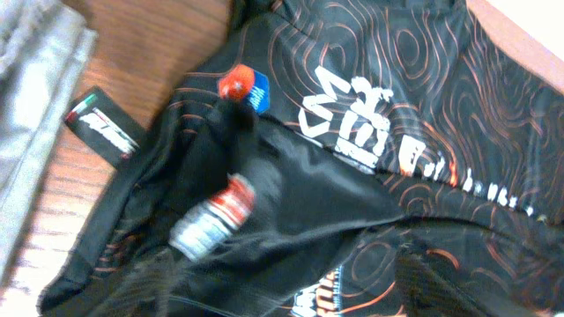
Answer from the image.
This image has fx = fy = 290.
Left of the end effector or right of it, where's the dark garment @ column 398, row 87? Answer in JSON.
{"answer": "right"}
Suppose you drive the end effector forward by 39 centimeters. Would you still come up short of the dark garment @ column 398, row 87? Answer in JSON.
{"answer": false}
